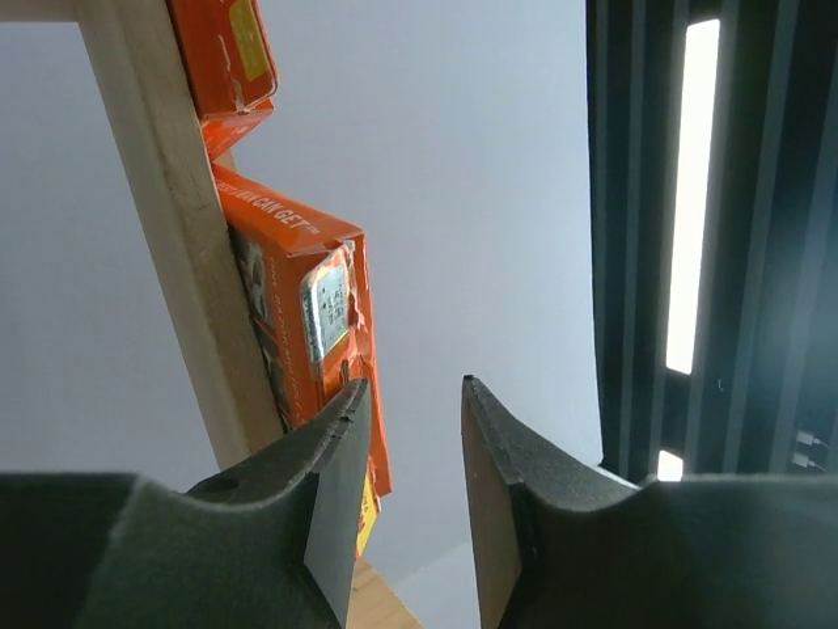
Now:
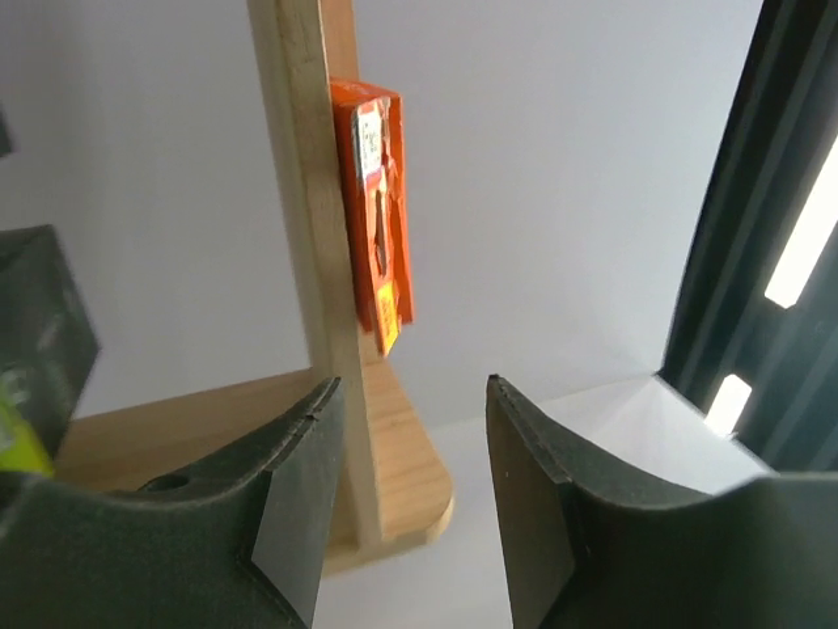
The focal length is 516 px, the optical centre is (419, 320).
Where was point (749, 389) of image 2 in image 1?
[681, 461]
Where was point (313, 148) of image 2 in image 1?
[219, 295]
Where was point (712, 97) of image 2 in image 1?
[574, 206]
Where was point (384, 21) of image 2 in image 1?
[268, 183]
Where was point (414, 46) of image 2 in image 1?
[301, 201]
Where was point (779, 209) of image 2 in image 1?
[651, 292]
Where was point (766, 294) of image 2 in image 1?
[667, 365]
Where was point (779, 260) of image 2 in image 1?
[666, 335]
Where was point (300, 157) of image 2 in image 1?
[206, 307]
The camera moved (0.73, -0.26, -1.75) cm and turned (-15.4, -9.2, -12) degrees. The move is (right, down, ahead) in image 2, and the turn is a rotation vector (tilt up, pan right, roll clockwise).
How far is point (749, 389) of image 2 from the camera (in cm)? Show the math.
In image 1: (681, 461)
Lens distortion: small
Without the rotation = (681, 461) rotated by (15.4, 9.2, 12) degrees = (754, 388)
Shift in x = 754 - 749 = 5 px, too small to triangulate
Depth: about 198.7 cm
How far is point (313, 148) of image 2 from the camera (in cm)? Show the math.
In image 1: (219, 295)
Lens distortion: small
Without the rotation = (219, 295) rotated by (15.4, 9.2, 12) degrees = (325, 122)
Shift in y = 122 - 148 = -26 px
Pixels from centre = 122 - 320 = -198 px
Depth = (focal length * move down - pixels from centre * move ahead) / shift = (516 * (-0.26) - (-198) * (-1.75)) / (-26) = (-134.16 - 346.5) / (-26) = -480.66 / (-26) = 18.5 cm
